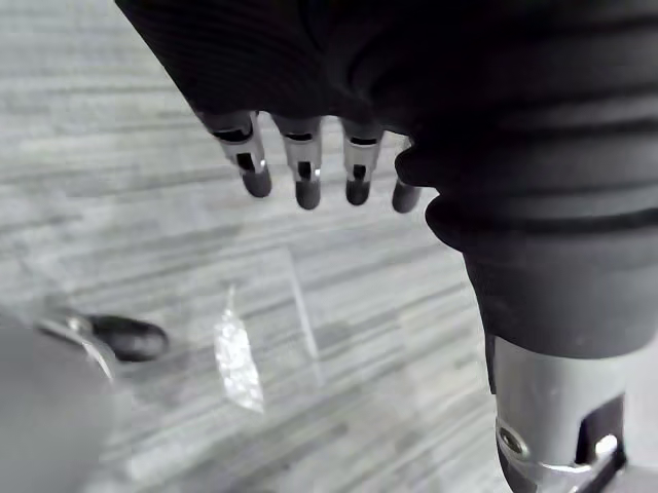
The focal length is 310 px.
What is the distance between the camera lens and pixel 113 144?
1.680 ft

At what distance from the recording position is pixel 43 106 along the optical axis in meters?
0.47

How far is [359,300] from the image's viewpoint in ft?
2.30

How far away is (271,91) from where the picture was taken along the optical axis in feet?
0.28

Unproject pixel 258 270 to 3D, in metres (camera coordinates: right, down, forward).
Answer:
(-0.154, 0.024, 0.603)

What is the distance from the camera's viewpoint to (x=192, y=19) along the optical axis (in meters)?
0.06

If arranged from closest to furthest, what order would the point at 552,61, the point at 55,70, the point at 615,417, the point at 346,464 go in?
the point at 552,61, the point at 615,417, the point at 55,70, the point at 346,464

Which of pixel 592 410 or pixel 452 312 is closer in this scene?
pixel 592 410

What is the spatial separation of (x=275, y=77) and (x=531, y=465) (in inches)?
4.61

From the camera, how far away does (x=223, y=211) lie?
58.1cm

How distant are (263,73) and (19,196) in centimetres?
58.7

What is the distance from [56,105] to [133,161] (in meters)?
0.13

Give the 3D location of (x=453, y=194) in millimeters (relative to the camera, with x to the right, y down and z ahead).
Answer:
(24, -13, 66)

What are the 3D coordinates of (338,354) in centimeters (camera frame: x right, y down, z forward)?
(0.1, 20.6, 66.8)

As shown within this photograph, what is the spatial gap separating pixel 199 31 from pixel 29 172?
1.932 ft

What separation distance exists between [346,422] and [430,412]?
0.775ft

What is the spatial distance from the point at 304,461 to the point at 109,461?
32.9cm

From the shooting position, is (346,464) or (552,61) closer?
(552,61)

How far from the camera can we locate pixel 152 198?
0.53 metres

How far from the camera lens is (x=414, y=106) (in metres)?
0.06

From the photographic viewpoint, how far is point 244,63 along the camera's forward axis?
2.94 inches

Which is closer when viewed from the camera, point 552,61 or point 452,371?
point 552,61

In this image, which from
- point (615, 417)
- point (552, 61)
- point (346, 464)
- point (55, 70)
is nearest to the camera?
point (552, 61)
